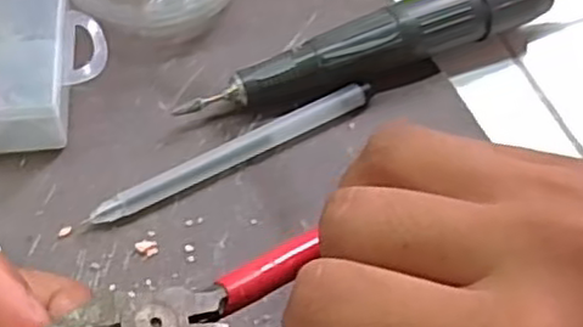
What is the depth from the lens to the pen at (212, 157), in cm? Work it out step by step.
Edges: (86, 222), (369, 88)
Physical size parallel to the image plane ≈ 12.7 cm
Apparent size = √((369 - 86)² + (222 - 88)²) = 313 px
Focal length ≈ 750 px
Distance = focal length · physical size / apparent size = 750 · 12.7 / 313 = 30.4 cm
